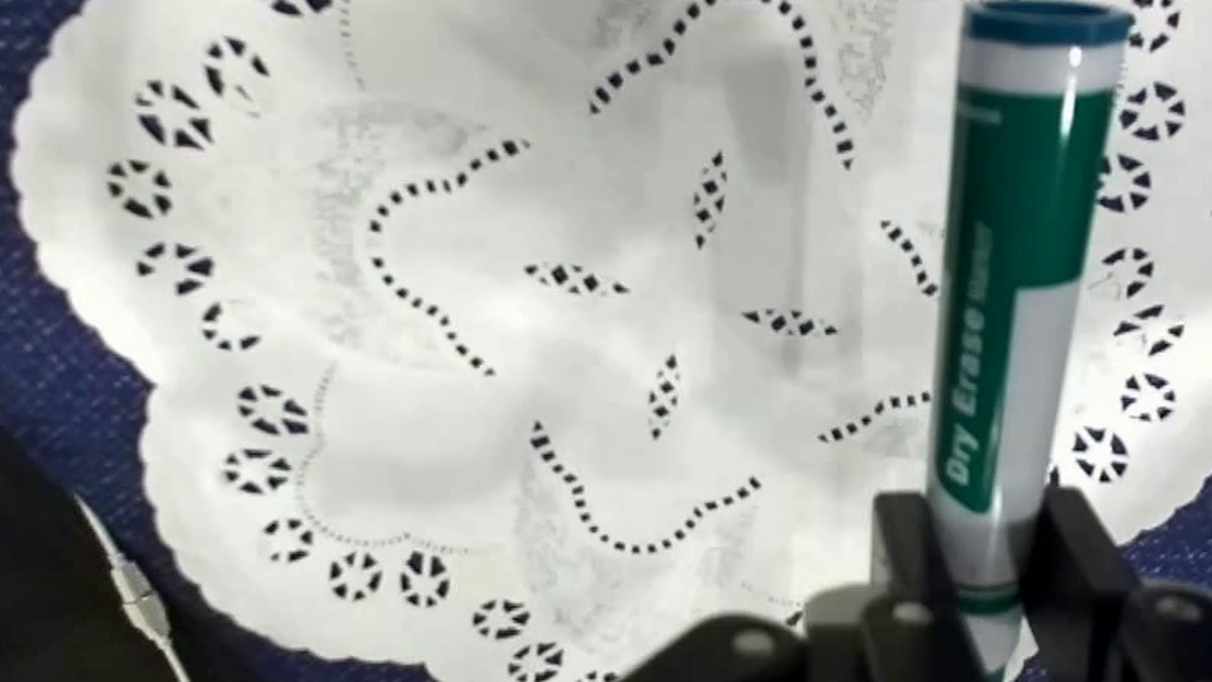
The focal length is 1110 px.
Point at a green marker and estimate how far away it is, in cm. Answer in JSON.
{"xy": [1027, 287], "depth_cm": 13.4}
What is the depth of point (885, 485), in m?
0.259
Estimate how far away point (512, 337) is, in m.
0.234
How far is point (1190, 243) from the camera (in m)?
0.241
